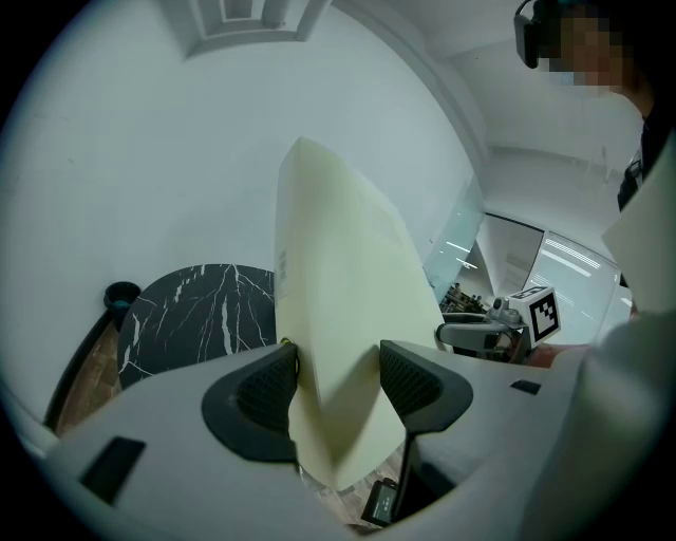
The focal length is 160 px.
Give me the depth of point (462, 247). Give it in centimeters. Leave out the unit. 193.2
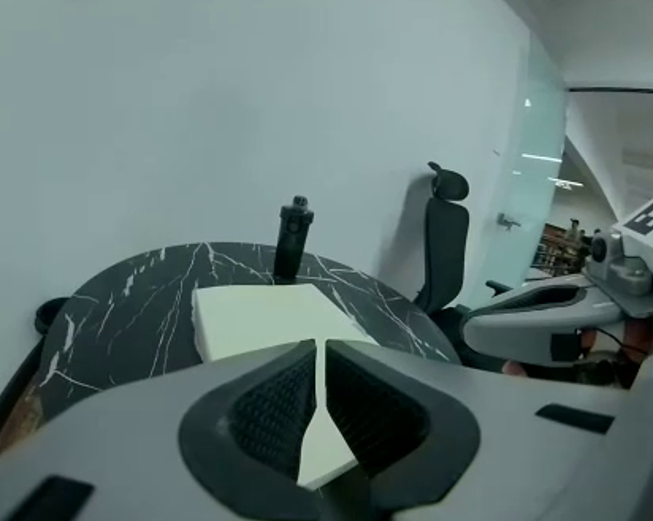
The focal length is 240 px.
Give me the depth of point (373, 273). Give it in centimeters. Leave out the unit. 133.4
